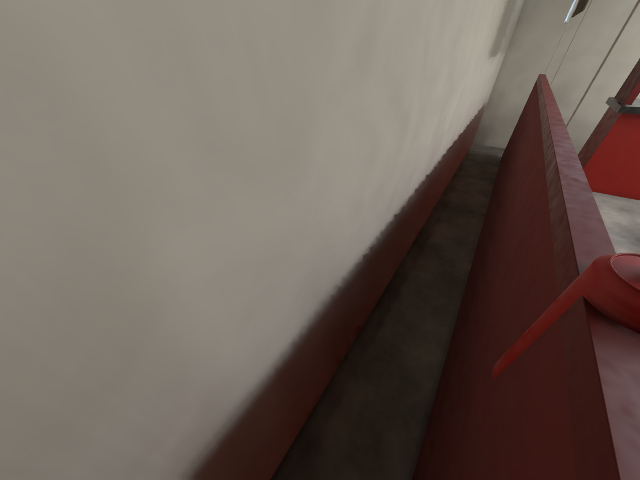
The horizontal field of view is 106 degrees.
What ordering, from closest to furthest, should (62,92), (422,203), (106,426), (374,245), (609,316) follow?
(62,92) < (106,426) < (609,316) < (374,245) < (422,203)

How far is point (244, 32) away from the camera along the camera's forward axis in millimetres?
321

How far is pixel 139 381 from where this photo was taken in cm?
37.0

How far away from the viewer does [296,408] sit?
110.0 cm

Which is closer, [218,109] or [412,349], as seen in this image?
[218,109]

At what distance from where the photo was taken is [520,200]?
128.0 centimetres

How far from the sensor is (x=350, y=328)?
4.780 feet

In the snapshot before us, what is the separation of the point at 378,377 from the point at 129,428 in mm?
1402

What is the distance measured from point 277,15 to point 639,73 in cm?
461.9

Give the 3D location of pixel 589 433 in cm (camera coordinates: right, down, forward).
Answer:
(34.8, 25.0, 30.9)

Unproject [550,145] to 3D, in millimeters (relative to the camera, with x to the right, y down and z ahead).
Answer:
(1083, -444, 1125)

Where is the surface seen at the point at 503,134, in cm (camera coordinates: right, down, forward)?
(352.0, -202.4, 459.4)

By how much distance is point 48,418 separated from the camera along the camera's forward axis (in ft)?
0.936

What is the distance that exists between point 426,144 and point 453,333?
1.275 m

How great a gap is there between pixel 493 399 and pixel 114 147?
3.021ft

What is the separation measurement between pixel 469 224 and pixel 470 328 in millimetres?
1892

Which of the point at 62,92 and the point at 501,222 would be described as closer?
the point at 62,92

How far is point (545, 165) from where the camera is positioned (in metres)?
1.067

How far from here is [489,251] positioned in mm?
1578

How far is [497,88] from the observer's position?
4.308 meters

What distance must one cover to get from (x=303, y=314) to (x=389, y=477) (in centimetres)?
102.1

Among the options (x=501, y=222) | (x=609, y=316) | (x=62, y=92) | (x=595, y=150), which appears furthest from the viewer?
(x=595, y=150)

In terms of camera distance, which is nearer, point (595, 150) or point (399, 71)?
point (399, 71)
